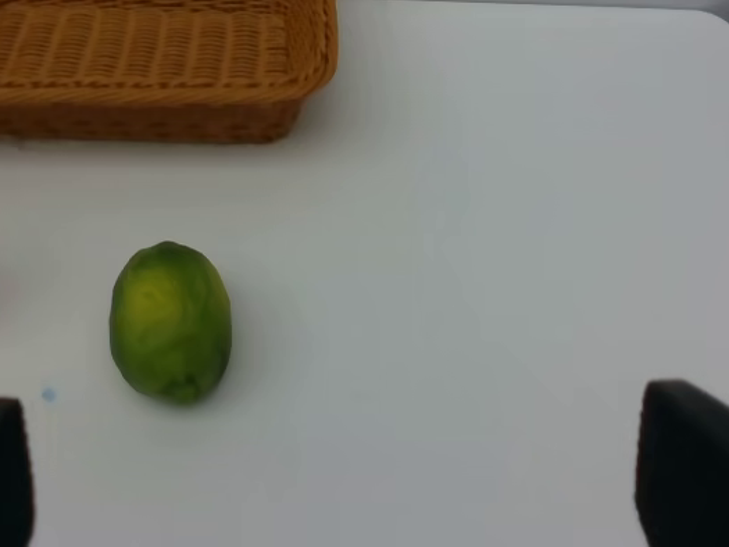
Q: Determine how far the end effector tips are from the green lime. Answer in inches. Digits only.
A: 10.7
